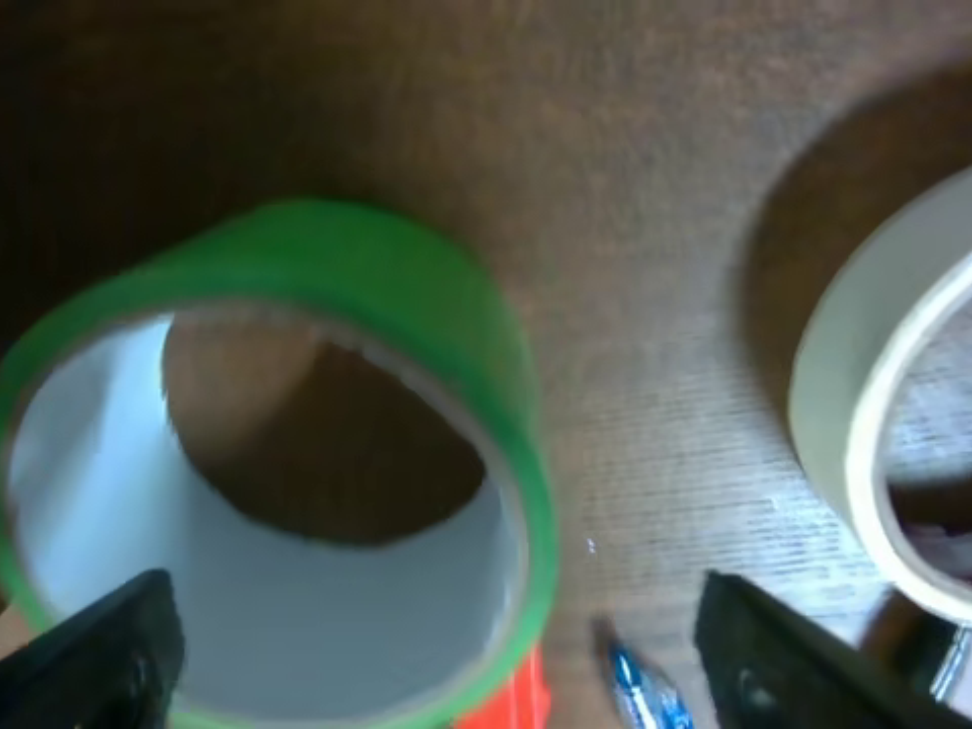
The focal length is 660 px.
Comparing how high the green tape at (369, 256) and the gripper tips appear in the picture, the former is higher.
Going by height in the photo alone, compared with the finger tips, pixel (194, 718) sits lower.
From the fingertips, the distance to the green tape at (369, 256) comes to 53 millimetres.
